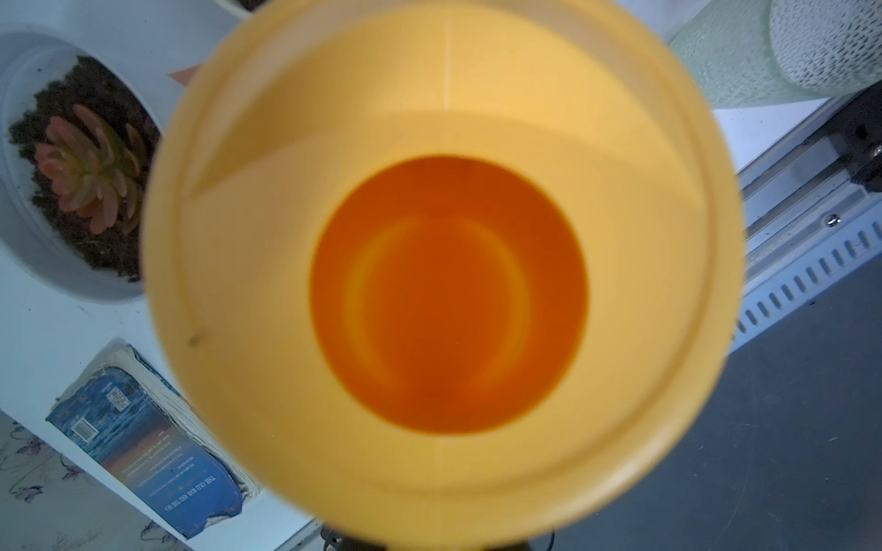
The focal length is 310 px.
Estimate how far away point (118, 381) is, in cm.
31.4
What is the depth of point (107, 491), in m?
0.415
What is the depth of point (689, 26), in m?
0.202
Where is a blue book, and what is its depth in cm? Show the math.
Position in the image: (148, 441)
Edges: (81, 376), (238, 513)
Apparent size = √((238 − 81)² + (513 − 376)²) = 208 px
True size ≈ 21.0 cm
Distance = focal length × true size / apparent size = 310 × 21.0 / 208 = 31.3 cm
